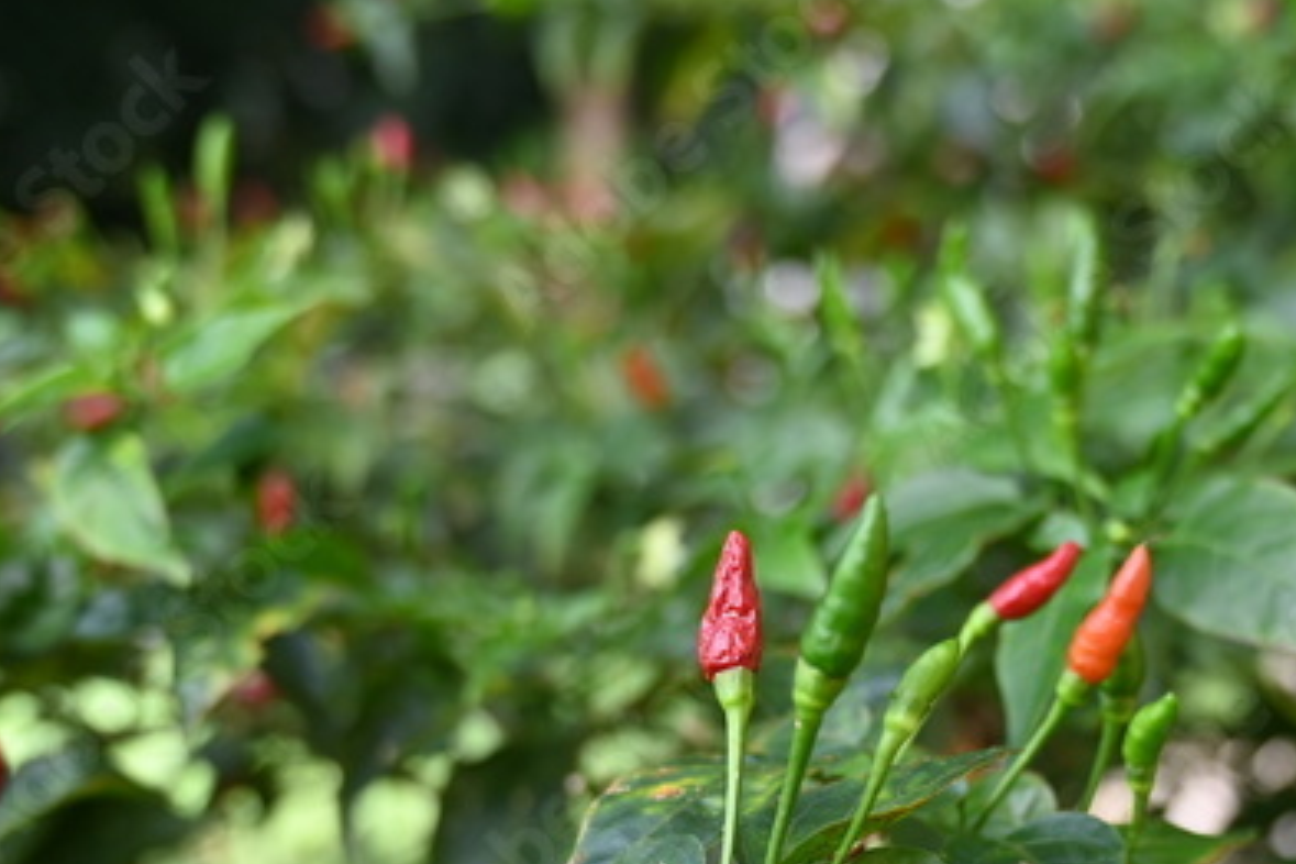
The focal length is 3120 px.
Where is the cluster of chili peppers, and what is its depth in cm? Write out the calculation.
Pixel: (918, 684)
Edge pixels: (720, 704), (1129, 641)
Span in the image = √((1129 - 720)² + (704 - 641)²) = 414 px
Real span ≈ 5.5 cm
Depth = focal length × real span / span in the image = 3120 × 5.5 / 414 = 41.4 cm
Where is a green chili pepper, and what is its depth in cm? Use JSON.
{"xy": [829, 667], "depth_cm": 41.1}
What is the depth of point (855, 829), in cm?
41.3
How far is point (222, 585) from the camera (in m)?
0.57
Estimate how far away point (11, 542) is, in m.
0.57
